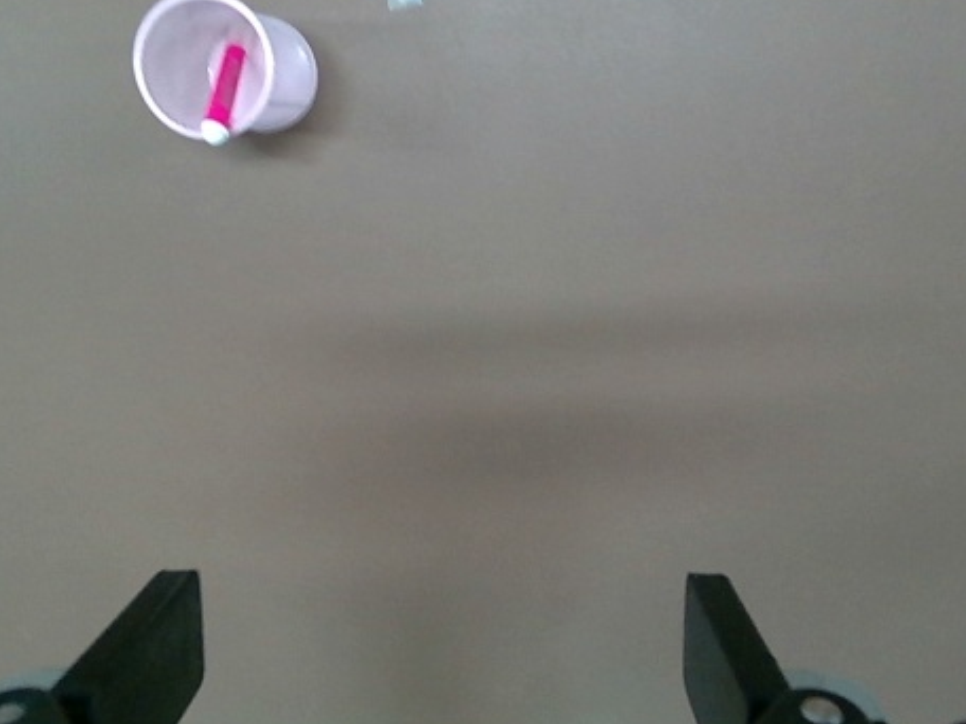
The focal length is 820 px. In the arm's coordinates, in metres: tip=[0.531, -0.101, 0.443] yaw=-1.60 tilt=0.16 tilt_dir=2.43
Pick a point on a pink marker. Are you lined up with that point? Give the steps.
Pink marker: pixel (217, 130)
Going straight down, the gripper lands at: (544, 239)
Offset right in the image ~ -0.195 m
Offset up in the image ~ 0.085 m
Image right, in the arm's axes = (cos(yaw), sin(yaw)) = (cos(-1.60), sin(-1.60)) = (-0.029, -1.000)
Image up, in the arm's axes = (-sin(yaw), cos(yaw)) = (1.000, -0.029)
Move = offset right * image right + offset up * image up = -0.195 * (-0.029, -1.000) + 0.085 * (1.000, -0.029) = (0.091, 0.193) m
Goal = tip + move = (0.531, -0.101) + (0.091, 0.193) = (0.622, 0.092) m
Length of the move = sqrt(0.091**2 + 0.193**2) = 0.213 m
Lined up (within 0.02 m)? 0.213 >= 0.02, so no
